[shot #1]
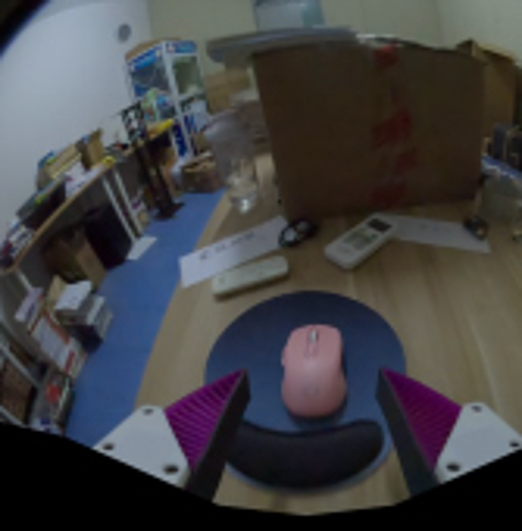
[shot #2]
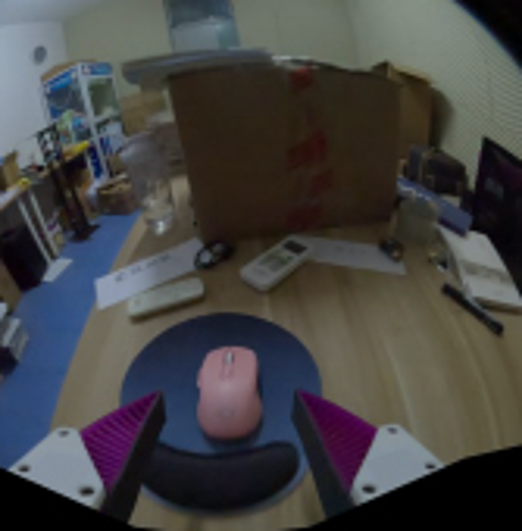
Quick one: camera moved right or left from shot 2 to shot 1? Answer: Left.
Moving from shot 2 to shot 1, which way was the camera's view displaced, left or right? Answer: Left.
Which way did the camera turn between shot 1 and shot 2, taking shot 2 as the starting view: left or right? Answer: Left.
